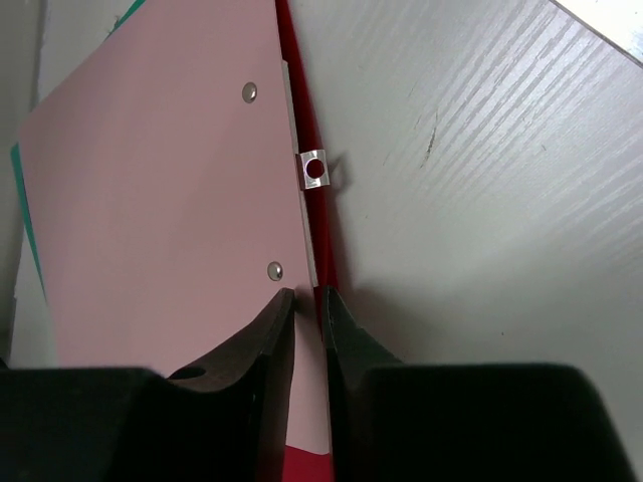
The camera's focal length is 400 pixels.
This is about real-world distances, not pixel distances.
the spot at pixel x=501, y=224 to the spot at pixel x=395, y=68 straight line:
6.5 cm.
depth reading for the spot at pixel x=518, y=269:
12.9 cm.
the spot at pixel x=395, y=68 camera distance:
13.8 cm.
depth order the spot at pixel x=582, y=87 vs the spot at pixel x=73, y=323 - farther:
The spot at pixel x=73, y=323.
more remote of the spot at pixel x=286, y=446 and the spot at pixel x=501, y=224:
The spot at pixel x=286, y=446.
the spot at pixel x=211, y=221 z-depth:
18.3 cm.
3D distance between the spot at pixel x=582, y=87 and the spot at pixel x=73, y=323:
35.5 cm.
